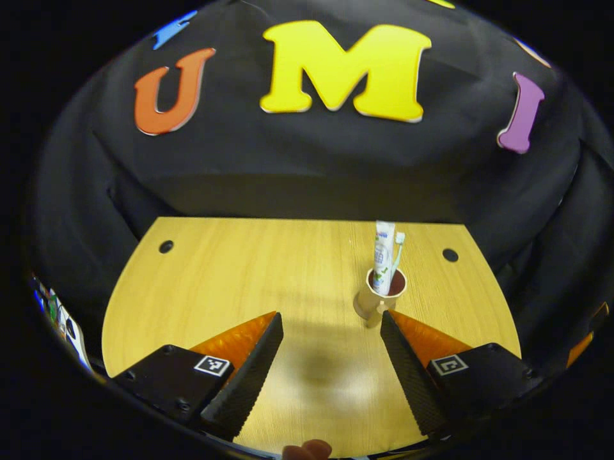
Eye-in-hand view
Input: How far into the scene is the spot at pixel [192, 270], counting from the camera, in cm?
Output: The spot at pixel [192, 270] lies at roughly 40.7 cm from the camera.
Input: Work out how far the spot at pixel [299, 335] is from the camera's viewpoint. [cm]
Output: The depth of the spot at pixel [299, 335] is 30.7 cm.
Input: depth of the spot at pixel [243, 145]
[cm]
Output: Seen from the camera, the spot at pixel [243, 145] lies at a depth of 35.7 cm.
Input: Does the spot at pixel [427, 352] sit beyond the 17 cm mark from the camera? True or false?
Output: False
